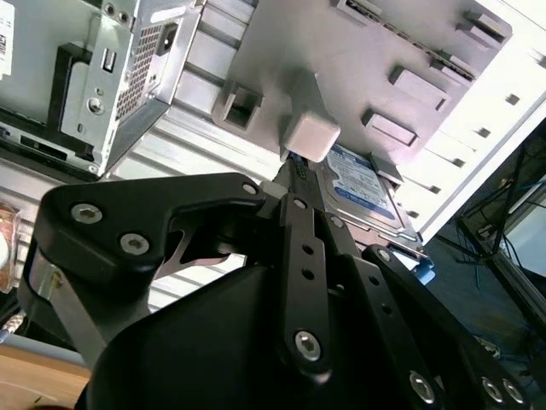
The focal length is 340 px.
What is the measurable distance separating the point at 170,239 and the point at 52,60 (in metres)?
0.15

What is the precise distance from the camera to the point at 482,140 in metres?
0.36

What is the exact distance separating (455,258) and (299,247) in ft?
5.26

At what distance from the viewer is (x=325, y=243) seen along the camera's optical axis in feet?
0.39

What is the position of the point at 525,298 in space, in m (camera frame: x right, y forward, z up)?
(0.756, 0.994, -0.286)

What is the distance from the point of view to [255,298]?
0.08 meters

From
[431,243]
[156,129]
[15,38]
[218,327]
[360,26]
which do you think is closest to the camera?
[218,327]

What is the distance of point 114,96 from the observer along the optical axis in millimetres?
178

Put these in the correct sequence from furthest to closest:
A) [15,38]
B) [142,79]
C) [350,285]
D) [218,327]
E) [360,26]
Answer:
[360,26], [142,79], [15,38], [350,285], [218,327]

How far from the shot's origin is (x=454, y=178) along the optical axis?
1.278 ft

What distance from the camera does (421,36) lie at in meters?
0.30

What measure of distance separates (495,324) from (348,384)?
6.750 ft

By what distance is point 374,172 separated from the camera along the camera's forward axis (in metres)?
0.34

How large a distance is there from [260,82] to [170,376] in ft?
1.02

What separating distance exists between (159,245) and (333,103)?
0.967ft

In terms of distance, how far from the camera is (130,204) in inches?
3.39

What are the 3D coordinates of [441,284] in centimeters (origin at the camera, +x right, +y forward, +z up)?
(78.5, 155.5, -37.8)

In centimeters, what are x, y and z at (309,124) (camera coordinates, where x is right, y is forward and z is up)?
(2.3, 21.0, 4.8)

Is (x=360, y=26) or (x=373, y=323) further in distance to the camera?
(x=360, y=26)

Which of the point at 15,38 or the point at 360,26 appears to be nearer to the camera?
the point at 15,38

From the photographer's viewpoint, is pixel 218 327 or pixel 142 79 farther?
pixel 142 79

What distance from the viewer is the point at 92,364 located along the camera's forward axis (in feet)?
0.23

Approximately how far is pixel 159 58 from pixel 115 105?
12.7 cm
